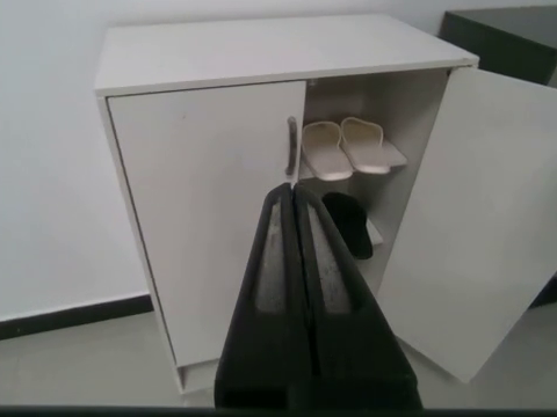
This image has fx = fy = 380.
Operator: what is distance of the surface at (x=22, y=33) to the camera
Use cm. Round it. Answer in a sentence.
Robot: Relative to the camera, the surface at (x=22, y=33) sits at a depth of 59 cm.
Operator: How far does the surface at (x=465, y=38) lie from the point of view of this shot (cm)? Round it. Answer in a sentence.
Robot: In camera coordinates, the surface at (x=465, y=38) has a depth of 73 cm.
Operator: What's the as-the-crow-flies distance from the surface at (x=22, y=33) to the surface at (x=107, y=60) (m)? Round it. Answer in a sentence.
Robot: Between the surface at (x=22, y=33) and the surface at (x=107, y=60), the distance is 0.25 m.
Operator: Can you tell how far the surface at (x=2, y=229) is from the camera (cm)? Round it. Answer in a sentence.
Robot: The surface at (x=2, y=229) sits 79 cm from the camera.
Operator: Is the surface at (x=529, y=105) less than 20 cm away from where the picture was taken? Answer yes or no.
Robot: No
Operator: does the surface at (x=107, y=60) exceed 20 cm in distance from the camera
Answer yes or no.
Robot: Yes
